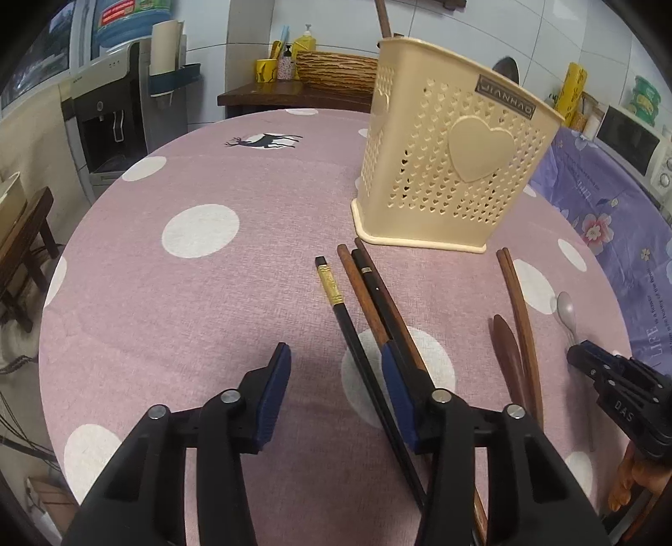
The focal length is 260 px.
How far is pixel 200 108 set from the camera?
65.5 centimetres

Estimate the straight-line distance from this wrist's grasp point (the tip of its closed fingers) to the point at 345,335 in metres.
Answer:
0.018

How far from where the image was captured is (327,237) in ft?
0.661

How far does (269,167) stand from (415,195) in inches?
7.00

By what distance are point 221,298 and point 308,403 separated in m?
0.085

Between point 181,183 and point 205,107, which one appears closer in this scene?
point 181,183

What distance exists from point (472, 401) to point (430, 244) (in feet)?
0.432

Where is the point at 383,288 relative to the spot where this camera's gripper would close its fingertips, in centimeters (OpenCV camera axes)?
(3.1, -3.0, 4.0)

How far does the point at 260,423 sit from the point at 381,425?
76mm

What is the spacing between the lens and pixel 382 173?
0.159 meters

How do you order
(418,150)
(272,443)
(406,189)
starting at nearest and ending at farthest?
(272,443) < (418,150) < (406,189)

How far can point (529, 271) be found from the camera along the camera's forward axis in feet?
0.722

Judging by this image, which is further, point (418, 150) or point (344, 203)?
point (344, 203)

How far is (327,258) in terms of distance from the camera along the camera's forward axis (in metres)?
0.187

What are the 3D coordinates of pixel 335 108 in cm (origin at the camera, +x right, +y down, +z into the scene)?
(-0.4, -49.2, 61.3)

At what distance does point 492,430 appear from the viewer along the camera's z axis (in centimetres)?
6.0

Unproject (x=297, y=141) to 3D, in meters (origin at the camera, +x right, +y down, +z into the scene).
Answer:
(-0.056, -0.201, 0.327)

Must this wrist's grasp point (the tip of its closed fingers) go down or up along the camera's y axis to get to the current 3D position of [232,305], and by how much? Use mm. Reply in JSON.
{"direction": "up", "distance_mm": 20}

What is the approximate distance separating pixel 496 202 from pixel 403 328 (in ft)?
0.442

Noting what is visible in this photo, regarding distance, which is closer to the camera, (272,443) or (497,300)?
(272,443)

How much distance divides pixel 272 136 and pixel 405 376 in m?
0.373

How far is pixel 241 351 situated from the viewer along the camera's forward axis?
133 mm

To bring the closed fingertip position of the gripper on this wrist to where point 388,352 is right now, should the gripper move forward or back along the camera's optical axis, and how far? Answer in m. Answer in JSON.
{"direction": "back", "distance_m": 0.024}

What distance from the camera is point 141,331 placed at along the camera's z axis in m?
0.127

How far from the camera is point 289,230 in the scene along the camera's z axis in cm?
20.1

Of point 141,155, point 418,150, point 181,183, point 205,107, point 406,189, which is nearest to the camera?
point 418,150

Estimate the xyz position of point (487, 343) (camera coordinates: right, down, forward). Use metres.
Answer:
(0.107, 0.044, 0.158)
